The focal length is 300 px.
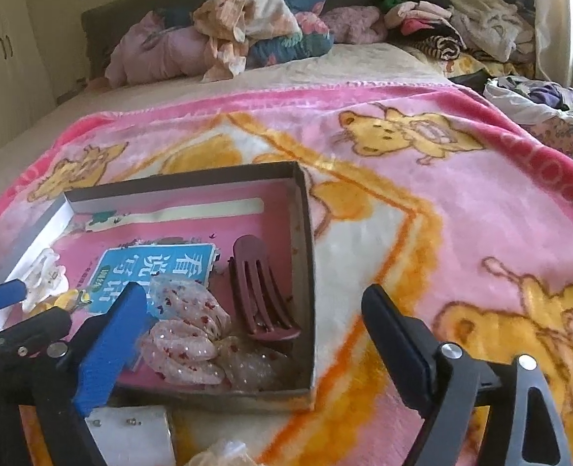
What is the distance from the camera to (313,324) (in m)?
0.157

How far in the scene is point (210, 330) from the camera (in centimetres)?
16.9

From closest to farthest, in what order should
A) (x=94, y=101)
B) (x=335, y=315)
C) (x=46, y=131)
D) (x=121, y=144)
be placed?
(x=335, y=315) < (x=121, y=144) < (x=46, y=131) < (x=94, y=101)

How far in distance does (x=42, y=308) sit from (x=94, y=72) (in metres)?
2.360

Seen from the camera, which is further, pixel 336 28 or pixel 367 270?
pixel 336 28

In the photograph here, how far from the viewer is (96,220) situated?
0.316m

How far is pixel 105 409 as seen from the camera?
5.26 inches

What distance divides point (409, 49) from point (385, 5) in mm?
342

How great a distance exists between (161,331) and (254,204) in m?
0.185

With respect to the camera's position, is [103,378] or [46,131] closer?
[103,378]

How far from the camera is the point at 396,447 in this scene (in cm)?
12.5

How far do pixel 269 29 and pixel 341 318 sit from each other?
1067 millimetres

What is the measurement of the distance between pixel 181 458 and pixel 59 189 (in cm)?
47.5

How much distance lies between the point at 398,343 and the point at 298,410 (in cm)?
9.3

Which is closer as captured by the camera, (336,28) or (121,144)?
(121,144)

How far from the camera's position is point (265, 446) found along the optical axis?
0.138m

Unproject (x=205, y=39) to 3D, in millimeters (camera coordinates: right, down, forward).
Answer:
(-299, -746, 968)

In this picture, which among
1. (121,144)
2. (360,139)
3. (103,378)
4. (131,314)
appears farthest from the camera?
(121,144)

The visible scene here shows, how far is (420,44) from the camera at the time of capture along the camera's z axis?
115.0 centimetres

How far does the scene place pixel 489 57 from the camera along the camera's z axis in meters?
1.071

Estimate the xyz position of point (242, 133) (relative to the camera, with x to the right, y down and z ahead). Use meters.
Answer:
(-0.068, -0.157, 0.458)

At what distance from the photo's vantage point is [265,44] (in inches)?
37.78

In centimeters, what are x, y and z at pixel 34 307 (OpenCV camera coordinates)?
(-22.2, 7.5, 19.5)
